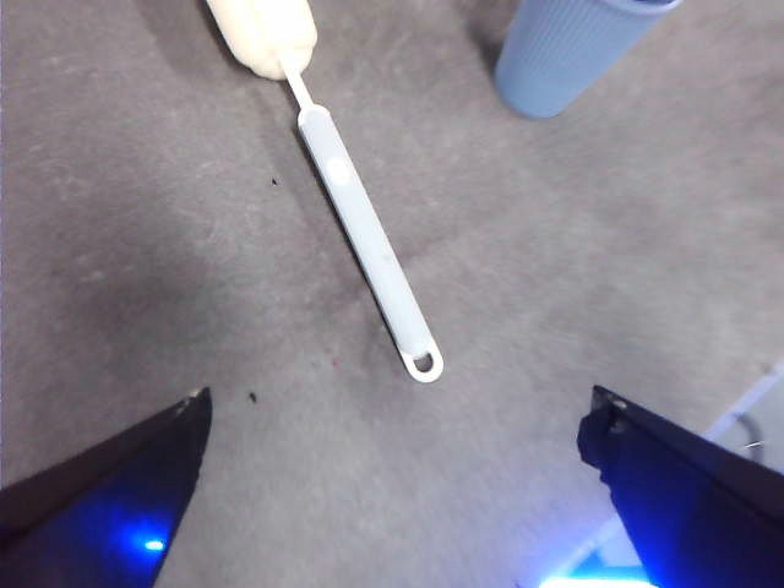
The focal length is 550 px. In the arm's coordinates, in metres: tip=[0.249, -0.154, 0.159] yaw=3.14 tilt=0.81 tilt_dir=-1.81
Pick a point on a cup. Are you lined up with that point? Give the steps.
Cup: at (570, 55)
Where the gripper would land, going straight down: (328, 477)
Gap right in the picture ≈ 0.121 m
Gap up in the picture ≈ 0.226 m
Picture right, in the arm's axes = (cos(yaw), sin(yaw)) = (cos(3.14), sin(3.14)) = (-1.000, 0.002)
Picture up, in the arm's axes = (-sin(yaw), cos(yaw)) = (-0.002, -1.000)
Move = gap right × picture right + gap up × picture up = 0.121 × (-1.000, 0.002) + 0.226 × (-0.002, -1.000) = (-0.121, -0.226) m
New position = tip + move = (0.249, -0.154) + (-0.121, -0.226) = (0.128, -0.380) m
Length of the move = √((-0.121)² + (-0.226)²) = 0.256 m
Lined up (within 0.02 m)? 0.256 ≥ 0.02, so no
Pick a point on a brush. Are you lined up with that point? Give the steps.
Brush: at (369, 239)
Where the gripper would land, going straight down: (328, 477)
Gap right in the picture ≈ 0.014 m
Gap up in the picture ≈ 0.121 m
Picture right, in the arm's axes = (cos(yaw), sin(yaw)) = (cos(3.14), sin(3.14)) = (-1.000, 0.002)
Picture up, in the arm's axes = (-sin(yaw), cos(yaw)) = (-0.002, -1.000)
Move = gap right × picture right + gap up × picture up = 0.014 × (-1.000, 0.002) + 0.121 × (-0.002, -1.000) = (-0.014, -0.121) m
New position = tip + move = (0.249, -0.154) + (-0.014, -0.121) = (0.235, -0.275) m
Length of the move = √((-0.014)² + (-0.121)²) = 0.122 m
Lined up (within 0.02 m)? 0.122 ≥ 0.02, so no
